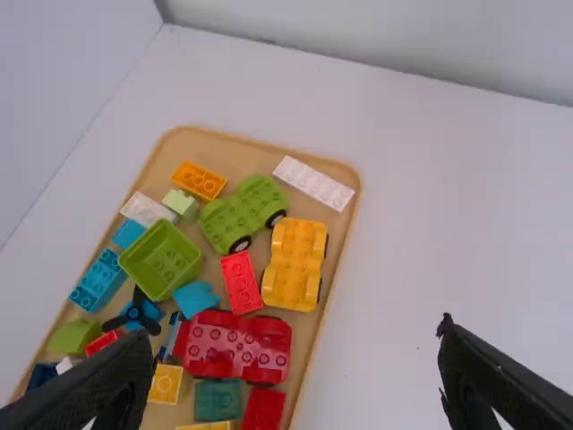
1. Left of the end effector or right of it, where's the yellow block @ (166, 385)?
left
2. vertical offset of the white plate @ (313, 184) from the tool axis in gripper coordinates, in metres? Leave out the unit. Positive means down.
0.072
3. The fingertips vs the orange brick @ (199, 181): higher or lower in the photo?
lower
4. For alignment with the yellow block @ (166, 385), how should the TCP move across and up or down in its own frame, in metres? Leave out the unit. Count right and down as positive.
[-0.118, 0.205]
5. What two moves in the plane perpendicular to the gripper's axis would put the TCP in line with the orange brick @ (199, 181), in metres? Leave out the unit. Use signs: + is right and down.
[-0.111, 0.068]
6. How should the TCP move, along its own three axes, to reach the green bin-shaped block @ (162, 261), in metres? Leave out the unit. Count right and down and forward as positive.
[-0.139, 0.129, 0.239]
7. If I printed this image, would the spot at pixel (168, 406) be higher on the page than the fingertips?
no
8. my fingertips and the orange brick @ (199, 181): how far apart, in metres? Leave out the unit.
0.342
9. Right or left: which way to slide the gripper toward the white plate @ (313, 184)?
right
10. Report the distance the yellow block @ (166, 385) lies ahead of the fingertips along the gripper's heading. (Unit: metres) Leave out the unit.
0.148
